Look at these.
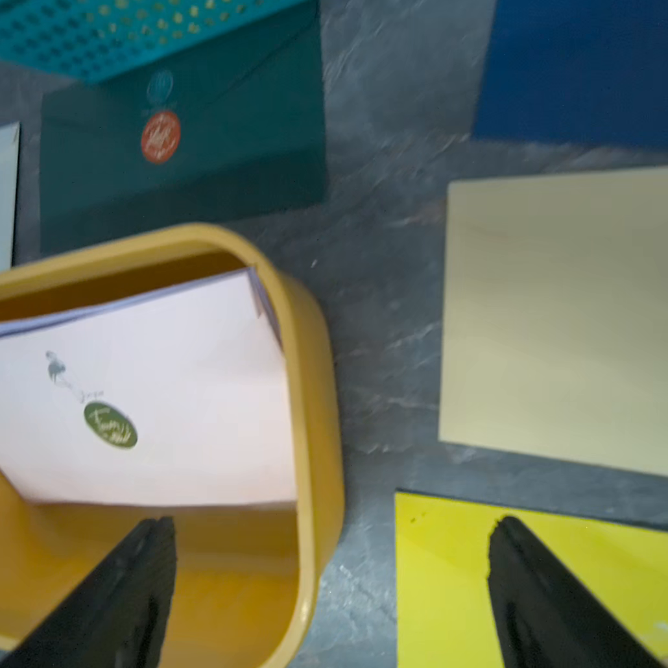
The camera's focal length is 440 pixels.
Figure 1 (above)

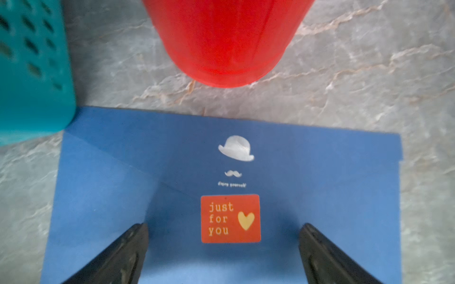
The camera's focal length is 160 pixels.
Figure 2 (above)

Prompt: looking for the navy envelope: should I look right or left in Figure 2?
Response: left

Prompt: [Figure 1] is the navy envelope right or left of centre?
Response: right

